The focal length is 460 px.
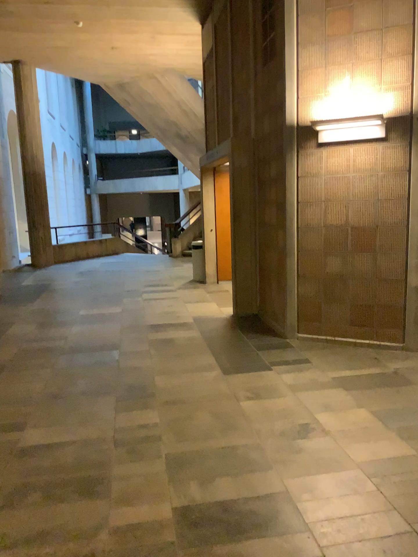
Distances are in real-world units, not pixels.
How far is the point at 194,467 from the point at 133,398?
3.51 ft

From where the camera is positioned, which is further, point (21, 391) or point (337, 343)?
point (337, 343)

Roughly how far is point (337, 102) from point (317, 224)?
1.17 meters

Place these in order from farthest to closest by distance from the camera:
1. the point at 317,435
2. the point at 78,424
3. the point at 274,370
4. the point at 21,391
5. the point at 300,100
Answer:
the point at 300,100 → the point at 274,370 → the point at 21,391 → the point at 78,424 → the point at 317,435

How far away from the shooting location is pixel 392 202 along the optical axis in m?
4.33

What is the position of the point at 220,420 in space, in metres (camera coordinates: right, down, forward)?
(0.08, 1.00, 3.13)

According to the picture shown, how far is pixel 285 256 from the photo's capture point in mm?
4852

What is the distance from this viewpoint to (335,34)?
430 cm

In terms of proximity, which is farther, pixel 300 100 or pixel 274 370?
pixel 300 100

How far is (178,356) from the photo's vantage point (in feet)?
14.5

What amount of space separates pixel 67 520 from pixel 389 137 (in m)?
3.94

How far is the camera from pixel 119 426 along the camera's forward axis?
3082 millimetres

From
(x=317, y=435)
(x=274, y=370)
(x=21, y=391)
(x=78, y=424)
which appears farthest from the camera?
(x=274, y=370)

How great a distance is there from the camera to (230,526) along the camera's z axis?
6.92 ft

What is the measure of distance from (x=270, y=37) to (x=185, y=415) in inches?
150

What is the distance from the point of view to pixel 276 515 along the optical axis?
2182mm

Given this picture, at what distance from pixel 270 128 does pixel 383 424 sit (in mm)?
3230

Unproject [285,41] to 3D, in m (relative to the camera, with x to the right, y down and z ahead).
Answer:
(0.74, -2.22, 4.43)

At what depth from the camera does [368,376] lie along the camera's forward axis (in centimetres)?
379

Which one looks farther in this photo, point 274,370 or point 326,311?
point 326,311

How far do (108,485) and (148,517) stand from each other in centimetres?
36

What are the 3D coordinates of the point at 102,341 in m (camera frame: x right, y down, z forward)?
(-1.12, 0.74, 4.91)

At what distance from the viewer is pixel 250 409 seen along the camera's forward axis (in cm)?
329
